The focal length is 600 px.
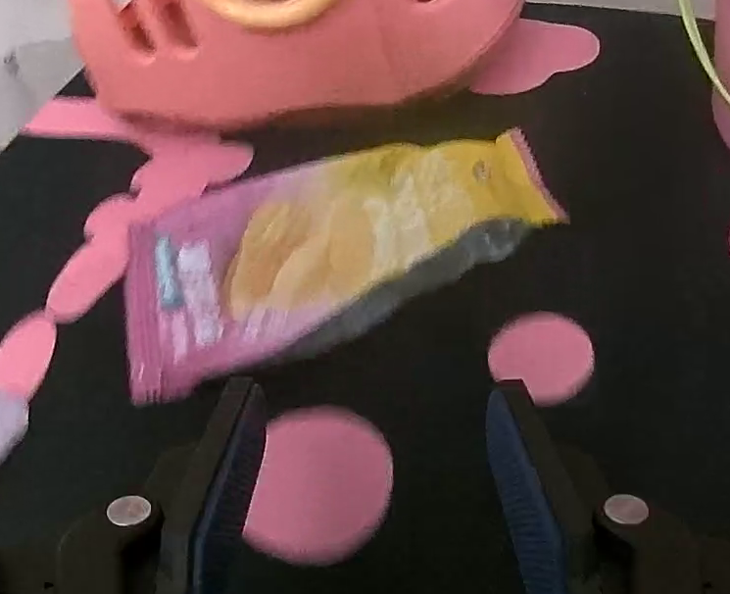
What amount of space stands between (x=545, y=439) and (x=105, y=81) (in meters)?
0.238

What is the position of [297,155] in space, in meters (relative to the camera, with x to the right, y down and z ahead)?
(-0.027, -0.056, 0.233)

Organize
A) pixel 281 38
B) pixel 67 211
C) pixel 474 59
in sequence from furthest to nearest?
1. pixel 67 211
2. pixel 474 59
3. pixel 281 38

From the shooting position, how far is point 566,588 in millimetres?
70

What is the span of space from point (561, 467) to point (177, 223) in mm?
138

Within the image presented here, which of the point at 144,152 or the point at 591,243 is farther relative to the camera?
the point at 144,152

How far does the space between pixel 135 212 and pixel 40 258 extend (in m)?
0.051

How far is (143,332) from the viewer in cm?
17.7

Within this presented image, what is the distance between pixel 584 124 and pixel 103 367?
190 millimetres

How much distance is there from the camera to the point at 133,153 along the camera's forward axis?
26.7 centimetres

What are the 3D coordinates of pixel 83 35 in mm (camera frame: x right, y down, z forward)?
(-122, -109, 221)

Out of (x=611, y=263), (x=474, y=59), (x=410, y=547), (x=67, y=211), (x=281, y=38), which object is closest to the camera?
(x=410, y=547)

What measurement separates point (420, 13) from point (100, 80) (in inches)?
5.98

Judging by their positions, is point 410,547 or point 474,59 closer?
point 410,547

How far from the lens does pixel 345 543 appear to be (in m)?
0.138

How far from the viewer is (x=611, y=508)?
78 mm

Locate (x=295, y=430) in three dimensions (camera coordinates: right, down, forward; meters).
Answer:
(-0.019, 0.036, 0.161)

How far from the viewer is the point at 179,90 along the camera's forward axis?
0.737 feet

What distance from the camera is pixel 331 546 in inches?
5.46

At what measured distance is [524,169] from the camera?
176 mm

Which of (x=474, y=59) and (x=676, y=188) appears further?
(x=474, y=59)

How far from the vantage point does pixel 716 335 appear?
14.4 cm

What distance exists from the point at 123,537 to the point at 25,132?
33.1cm
